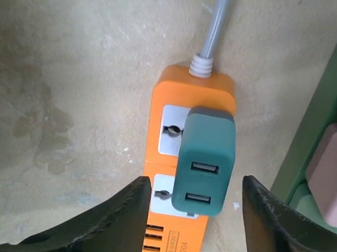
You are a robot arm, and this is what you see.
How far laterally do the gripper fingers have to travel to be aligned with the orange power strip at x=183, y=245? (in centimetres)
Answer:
1.4 cm to the left, more or less.
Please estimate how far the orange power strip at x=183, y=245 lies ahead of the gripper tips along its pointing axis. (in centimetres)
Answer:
Roughly 0.5 cm ahead of the tips.
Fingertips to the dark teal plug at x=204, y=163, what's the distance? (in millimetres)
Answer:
I'd put it at 18 mm.
